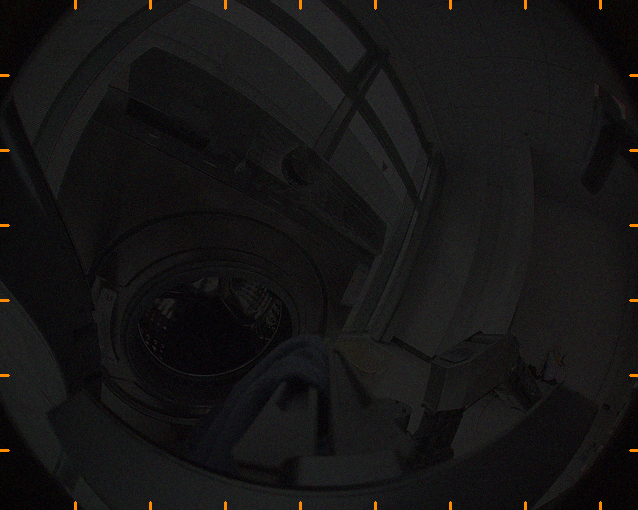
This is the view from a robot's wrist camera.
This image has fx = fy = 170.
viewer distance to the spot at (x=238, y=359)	392 mm.
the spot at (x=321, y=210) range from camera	279 mm.
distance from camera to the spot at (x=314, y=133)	1073 mm.
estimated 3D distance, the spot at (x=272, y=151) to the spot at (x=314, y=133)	1122 mm.
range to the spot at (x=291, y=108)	902 mm.
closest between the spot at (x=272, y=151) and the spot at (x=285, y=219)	The spot at (x=272, y=151).
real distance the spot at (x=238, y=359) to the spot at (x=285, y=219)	397 mm.
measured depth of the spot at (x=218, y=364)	352 mm.
